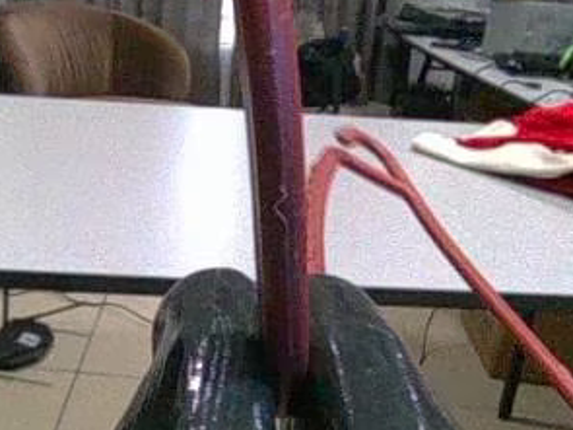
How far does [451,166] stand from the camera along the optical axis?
43.35 inches

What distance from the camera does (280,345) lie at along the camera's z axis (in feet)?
0.233

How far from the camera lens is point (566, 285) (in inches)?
29.70

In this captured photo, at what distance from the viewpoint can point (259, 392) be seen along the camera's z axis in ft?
0.223
